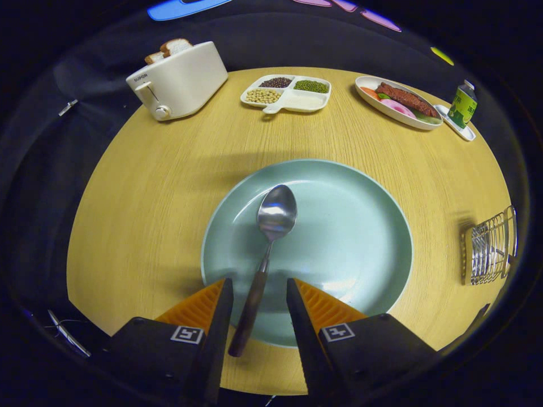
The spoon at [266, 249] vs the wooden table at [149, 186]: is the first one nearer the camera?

yes

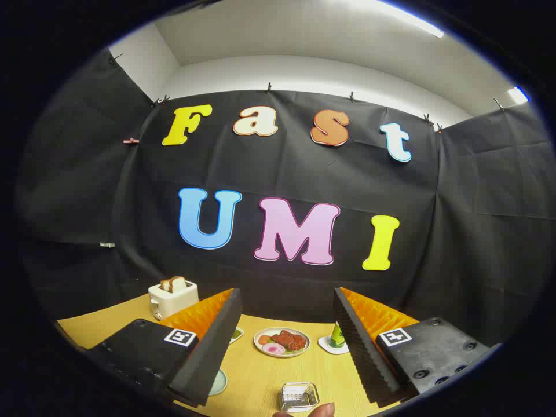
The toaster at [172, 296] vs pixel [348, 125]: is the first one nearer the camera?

yes

